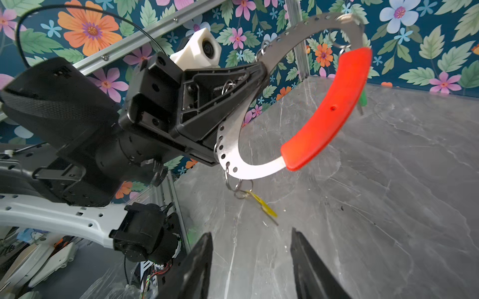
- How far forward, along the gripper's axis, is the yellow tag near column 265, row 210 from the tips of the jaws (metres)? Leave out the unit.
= 0.221
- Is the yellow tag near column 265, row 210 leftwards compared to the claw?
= no
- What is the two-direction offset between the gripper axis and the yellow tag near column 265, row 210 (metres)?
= 0.036 right, 0.214 down
